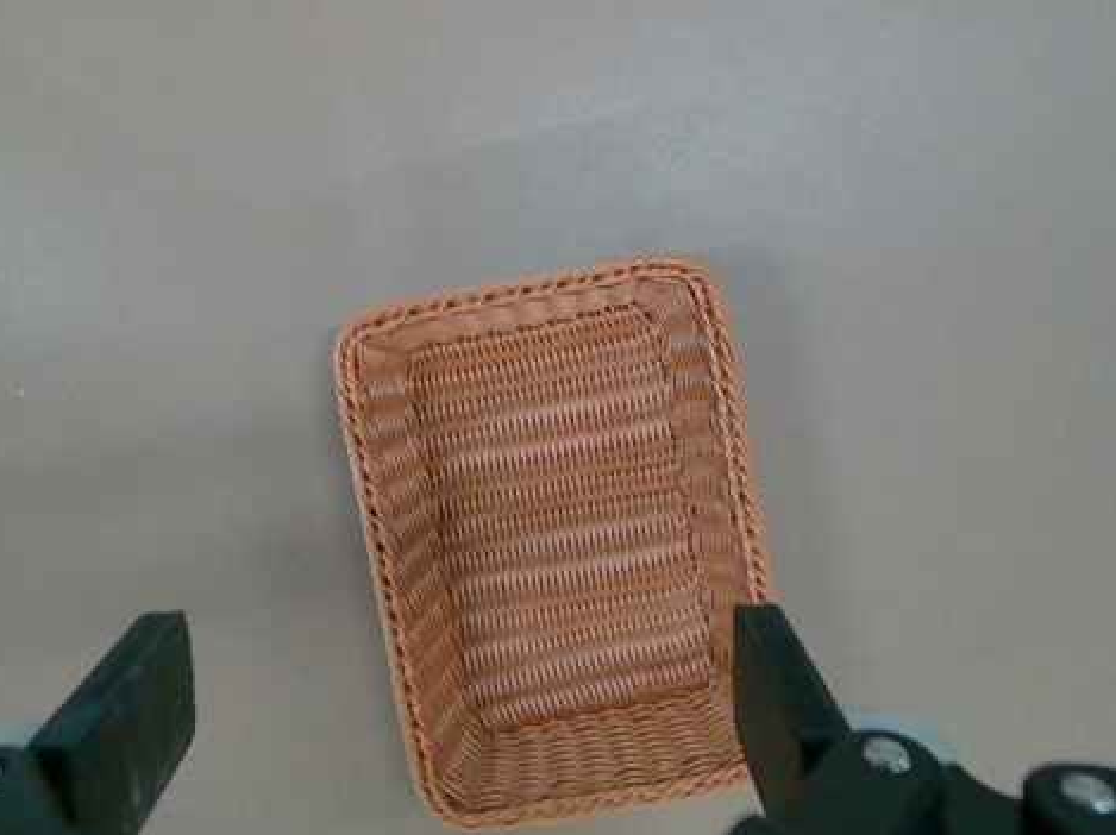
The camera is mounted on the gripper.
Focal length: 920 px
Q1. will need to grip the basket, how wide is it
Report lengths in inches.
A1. 9.5

